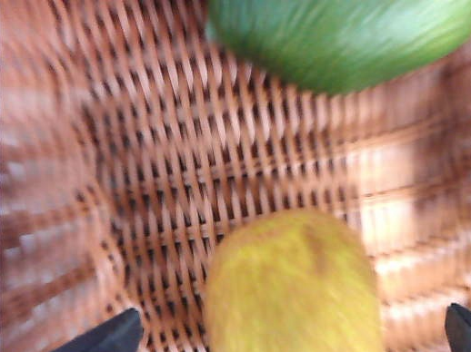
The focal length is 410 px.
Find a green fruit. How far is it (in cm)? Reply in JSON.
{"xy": [347, 37], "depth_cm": 10.7}
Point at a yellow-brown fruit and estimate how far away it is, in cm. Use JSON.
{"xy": [293, 318], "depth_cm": 11.0}
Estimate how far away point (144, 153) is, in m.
0.15
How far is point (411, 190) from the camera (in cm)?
15.8
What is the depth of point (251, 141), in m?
0.15
